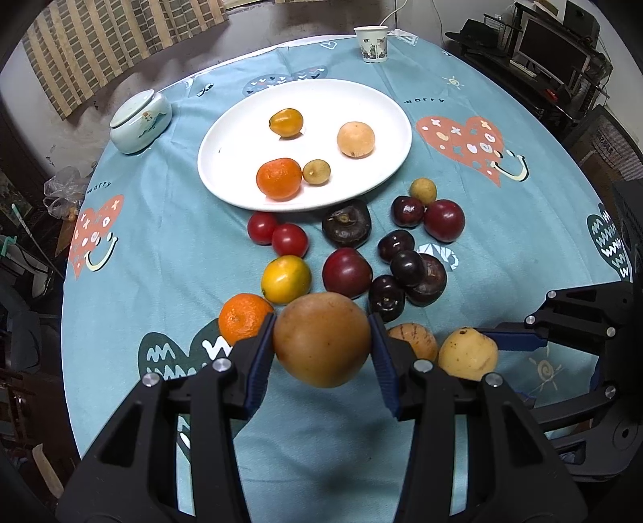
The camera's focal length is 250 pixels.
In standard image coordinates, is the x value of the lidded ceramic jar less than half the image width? yes
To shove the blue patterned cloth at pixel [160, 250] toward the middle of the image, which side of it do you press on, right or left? left
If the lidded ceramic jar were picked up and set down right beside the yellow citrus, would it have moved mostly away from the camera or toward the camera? toward the camera
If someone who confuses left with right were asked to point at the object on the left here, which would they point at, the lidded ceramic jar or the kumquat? the kumquat
